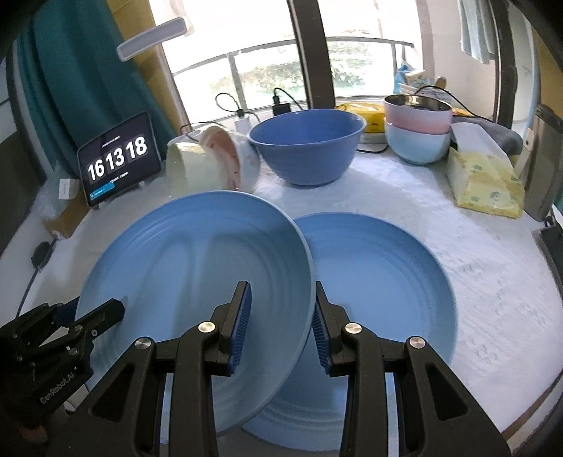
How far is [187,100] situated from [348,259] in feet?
6.953

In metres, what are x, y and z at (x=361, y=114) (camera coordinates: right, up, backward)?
(0.159, 0.221, -0.350)

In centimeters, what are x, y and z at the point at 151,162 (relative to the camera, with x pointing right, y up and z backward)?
(-30.5, 16.2, -43.4)

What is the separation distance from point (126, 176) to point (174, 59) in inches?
68.35

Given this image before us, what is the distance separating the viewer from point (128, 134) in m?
0.405

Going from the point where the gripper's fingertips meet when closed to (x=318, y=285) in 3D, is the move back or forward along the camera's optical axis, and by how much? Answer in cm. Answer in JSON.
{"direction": "back", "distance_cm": 2.0}

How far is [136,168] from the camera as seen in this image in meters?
0.428

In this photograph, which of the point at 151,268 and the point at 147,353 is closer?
the point at 147,353

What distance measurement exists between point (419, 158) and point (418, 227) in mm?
141

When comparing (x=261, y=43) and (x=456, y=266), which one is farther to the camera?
(x=261, y=43)

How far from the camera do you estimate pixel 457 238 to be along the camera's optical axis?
179 millimetres

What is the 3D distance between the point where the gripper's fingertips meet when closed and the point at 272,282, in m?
0.007

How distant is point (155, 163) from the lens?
437 mm

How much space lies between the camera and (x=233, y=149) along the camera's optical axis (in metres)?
0.250

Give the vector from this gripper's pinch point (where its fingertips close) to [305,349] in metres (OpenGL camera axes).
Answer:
(0.019, -0.053, -0.013)

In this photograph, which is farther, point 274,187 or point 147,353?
point 274,187

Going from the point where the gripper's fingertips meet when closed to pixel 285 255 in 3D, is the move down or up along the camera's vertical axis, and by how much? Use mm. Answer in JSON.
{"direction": "up", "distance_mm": 20}

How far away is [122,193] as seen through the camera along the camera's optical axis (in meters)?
0.445

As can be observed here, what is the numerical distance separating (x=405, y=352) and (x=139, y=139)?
1.934 feet

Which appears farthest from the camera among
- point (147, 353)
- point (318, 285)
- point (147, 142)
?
point (147, 142)

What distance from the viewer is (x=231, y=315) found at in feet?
0.286

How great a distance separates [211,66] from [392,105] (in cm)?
187.5

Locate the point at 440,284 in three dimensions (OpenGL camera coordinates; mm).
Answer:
(118, -40, -122)

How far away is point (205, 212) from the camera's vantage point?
0.181 metres

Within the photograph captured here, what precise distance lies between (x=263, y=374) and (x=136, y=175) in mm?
521

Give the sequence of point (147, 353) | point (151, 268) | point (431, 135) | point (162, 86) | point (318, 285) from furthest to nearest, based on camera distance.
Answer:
point (162, 86) > point (431, 135) > point (151, 268) > point (318, 285) > point (147, 353)

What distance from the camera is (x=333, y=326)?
0.080 meters
